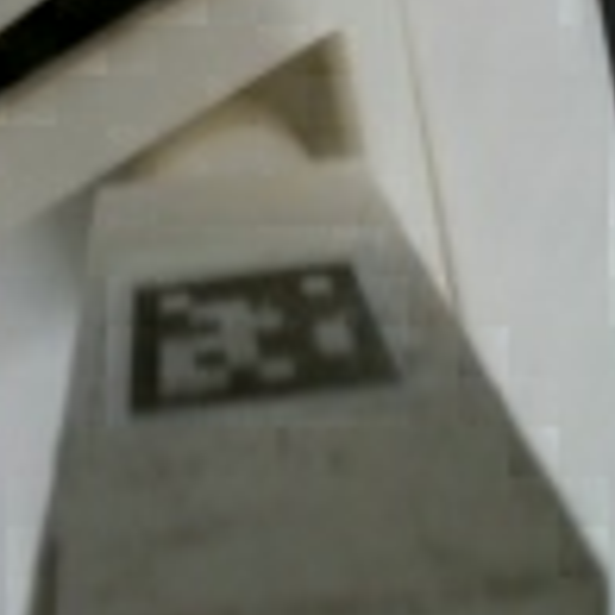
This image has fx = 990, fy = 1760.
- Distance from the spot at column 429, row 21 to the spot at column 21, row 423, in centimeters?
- Roughly 6.5 cm.
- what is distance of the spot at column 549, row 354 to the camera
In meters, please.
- Roughly 0.118 m.
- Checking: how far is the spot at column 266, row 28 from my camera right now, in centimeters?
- Roughly 10.7 cm.
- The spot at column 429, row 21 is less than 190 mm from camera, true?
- Yes.
